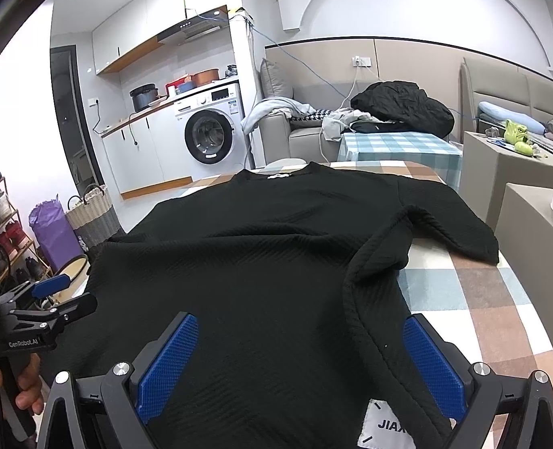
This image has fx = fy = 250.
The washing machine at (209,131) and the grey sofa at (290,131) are 84.6 cm apart.
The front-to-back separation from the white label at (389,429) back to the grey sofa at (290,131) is 180.0 cm.
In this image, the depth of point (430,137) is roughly 129.0 cm.
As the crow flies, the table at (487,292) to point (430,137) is 148.0 cm.
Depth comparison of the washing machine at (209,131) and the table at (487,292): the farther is the washing machine.
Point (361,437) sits 11.6 cm from the camera.
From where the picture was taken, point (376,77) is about 220.4 cm away.
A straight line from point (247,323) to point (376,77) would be 284.3 cm long.
